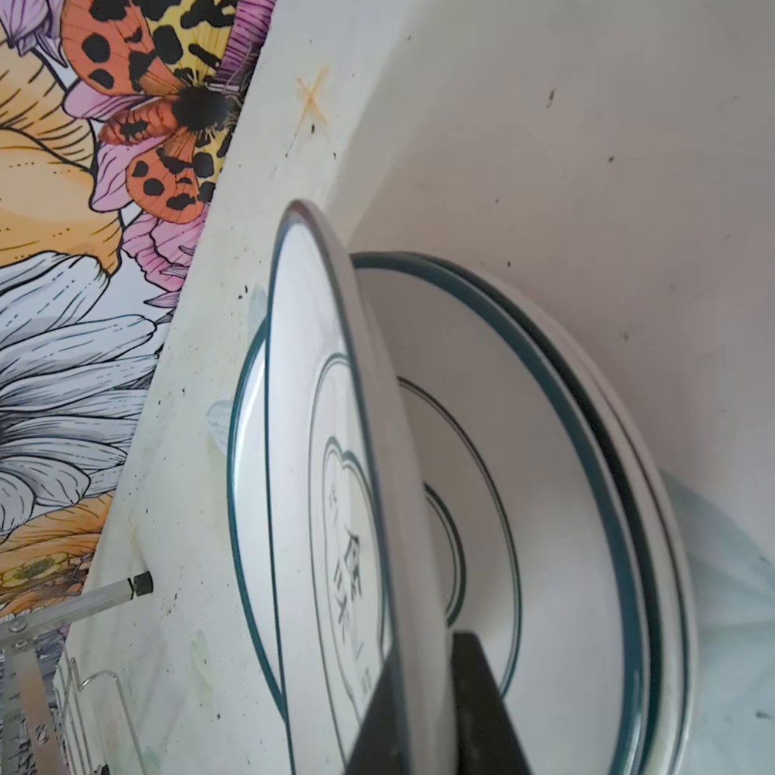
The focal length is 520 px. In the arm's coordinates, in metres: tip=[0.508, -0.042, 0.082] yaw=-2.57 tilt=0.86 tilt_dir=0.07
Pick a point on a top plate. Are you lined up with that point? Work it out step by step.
Top plate: at (325, 437)
Spot straight below the gripper: (547, 582)
Gap right in the image: about -0.091 m
Gap up in the image: about 0.019 m
Image right, in the arm's axes = (cos(yaw), sin(yaw)) = (cos(-2.57), sin(-2.57)) = (-0.841, -0.541)
Image up, in the arm's axes = (-sin(yaw), cos(yaw)) = (0.541, -0.841)
Move = gap right * image right + gap up * image up = -0.091 * (-0.841, -0.541) + 0.019 * (0.541, -0.841) = (0.087, 0.033) m
New position = tip + move = (0.508, -0.042) + (0.087, 0.033) = (0.595, -0.009) m
Distance to move = sqrt(0.087^2 + 0.033^2) = 0.093 m
Lined up (within 0.02 m)? 0.093 >= 0.02, so no
